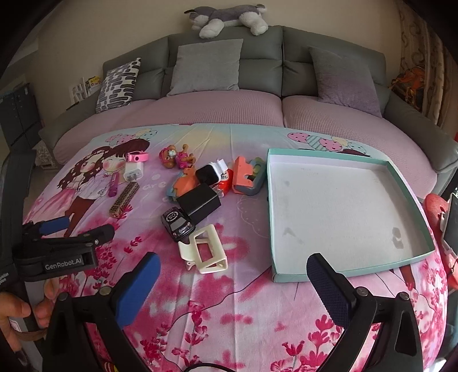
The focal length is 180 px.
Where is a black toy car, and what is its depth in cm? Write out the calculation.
Position in the image: (177, 226)
Opposite edges: (167, 231), (188, 216)
Span in pixels = sqrt((188 - 167)^2 + (231 - 216)^2) = 26 px
Physical span: about 3.1 cm
Depth = focal length * physical span / span in pixels = 180 * 3.1 / 26 = 21.5 cm
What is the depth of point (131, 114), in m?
0.718
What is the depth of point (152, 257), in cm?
9.7
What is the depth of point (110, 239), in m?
0.151
